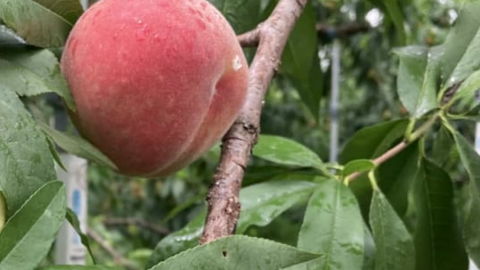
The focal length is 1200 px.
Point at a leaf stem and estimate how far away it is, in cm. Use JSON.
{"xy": [400, 145], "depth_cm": 63.5}
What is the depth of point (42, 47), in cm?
50.6
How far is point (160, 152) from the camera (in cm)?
52.4
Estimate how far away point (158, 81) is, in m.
0.498
